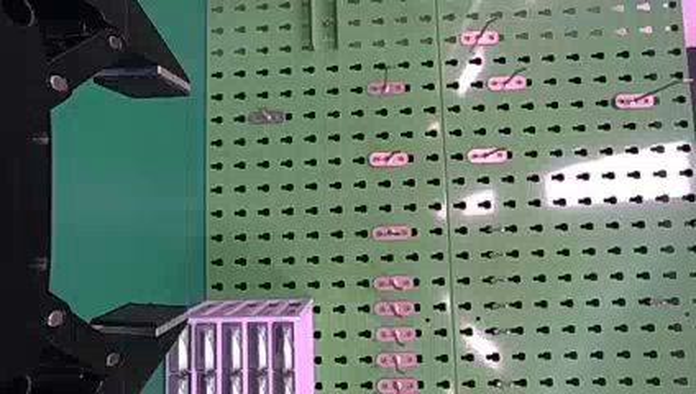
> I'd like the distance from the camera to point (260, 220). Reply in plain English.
Looking through the camera, point (260, 220) is about 726 millimeters away.
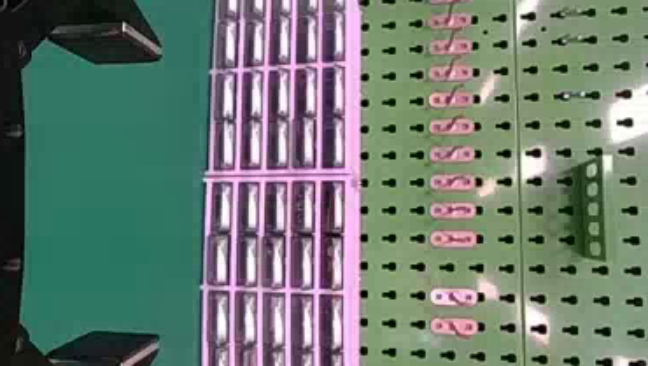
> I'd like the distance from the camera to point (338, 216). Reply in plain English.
Looking through the camera, point (338, 216) is about 532 millimeters away.
